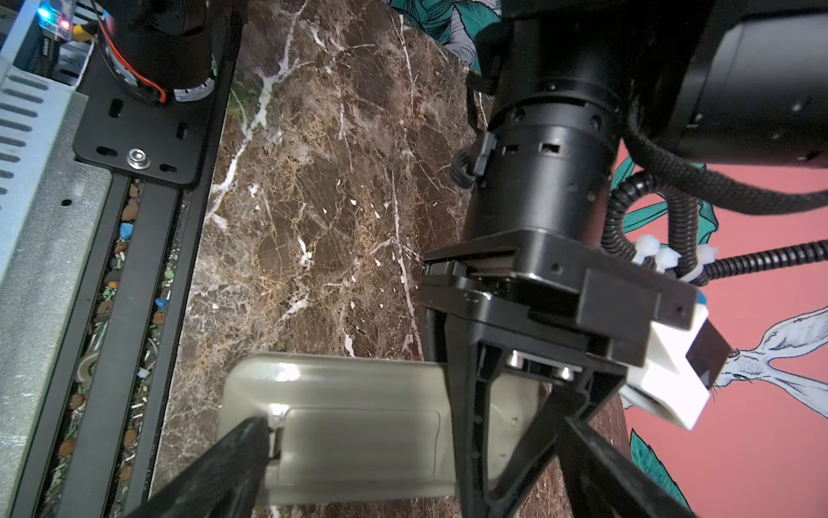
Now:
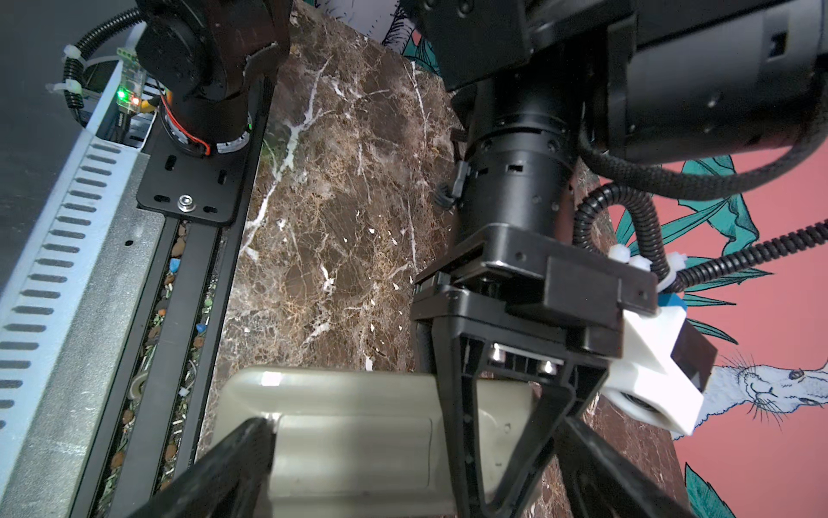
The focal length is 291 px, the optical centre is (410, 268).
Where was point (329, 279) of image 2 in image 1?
[307, 252]
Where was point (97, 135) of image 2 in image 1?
[16, 64]
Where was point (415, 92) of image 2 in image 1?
[402, 50]
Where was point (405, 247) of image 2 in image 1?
[388, 222]
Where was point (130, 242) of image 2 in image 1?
[67, 202]
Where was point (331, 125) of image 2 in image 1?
[310, 80]
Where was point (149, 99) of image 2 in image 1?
[83, 23]
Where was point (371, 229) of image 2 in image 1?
[353, 201]
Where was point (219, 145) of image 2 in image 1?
[177, 92]
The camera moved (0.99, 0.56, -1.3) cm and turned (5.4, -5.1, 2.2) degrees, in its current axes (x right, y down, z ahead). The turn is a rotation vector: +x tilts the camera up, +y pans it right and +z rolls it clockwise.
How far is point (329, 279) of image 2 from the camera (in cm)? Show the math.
Match in image 1: (307, 252)
Lens distortion: small
With the camera's turn undone = (307, 252) rotated by (-5.4, 5.1, -2.2) degrees = (335, 283)
Parallax in x = 335 - 329 = 6 px, too small to triangulate
Depth by eye ≈ 30.6 cm
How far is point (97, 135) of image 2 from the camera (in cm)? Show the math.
Match in image 1: (16, 64)
Lens distortion: small, but non-square pixels can throw off triangulation
Depth by eye ≈ 25.1 cm
